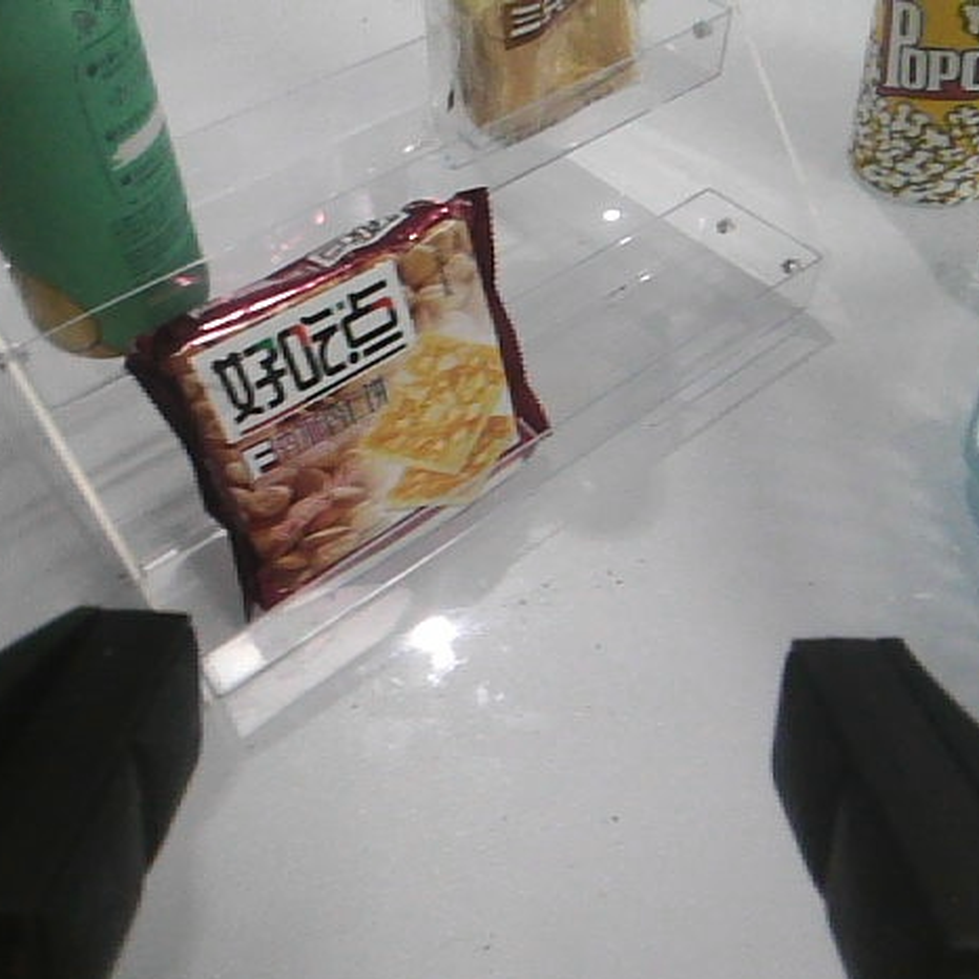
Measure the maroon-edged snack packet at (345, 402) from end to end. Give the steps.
True span ~ 13.8 cm
Endpoints: (198, 476), (510, 320)
Apparent span = sqrt((510 - 198)**2 + (476 - 320)**2) = 349 px
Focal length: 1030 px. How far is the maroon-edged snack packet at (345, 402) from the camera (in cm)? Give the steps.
Distance = focal length * true span / apparent span = 1030 * 13.8 / 349 = 40.7 cm
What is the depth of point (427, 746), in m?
0.38
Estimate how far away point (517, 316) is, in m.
0.54
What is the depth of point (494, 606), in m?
0.42
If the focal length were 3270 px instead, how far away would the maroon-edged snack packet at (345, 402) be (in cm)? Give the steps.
Distance = focal length * true span / apparent span = 3270 * 13.8 / 349 = 129.3 cm
